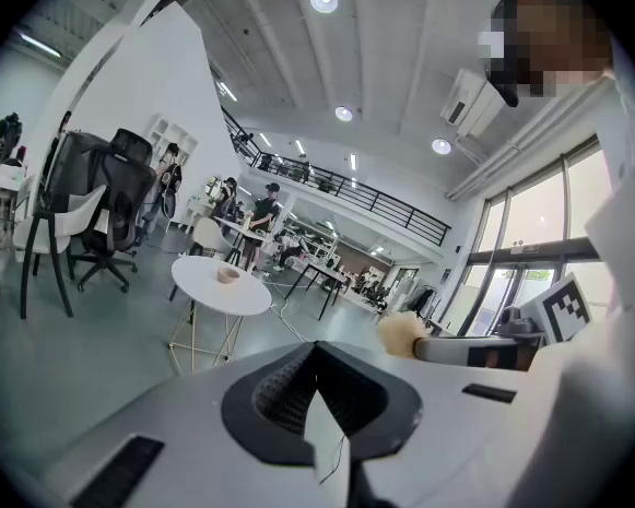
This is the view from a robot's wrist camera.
Tell me how far it is between the surface at (432, 327) and the surface at (340, 334). I need it in metres. Digits only. 2.60
Based on this photo, what's the distance between the surface at (312, 201) and the surface at (275, 299)? I need it in metres. Digits only. 3.74
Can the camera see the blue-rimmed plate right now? No.
Can you see the bowl? Yes.
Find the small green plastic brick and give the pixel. Not in frame.
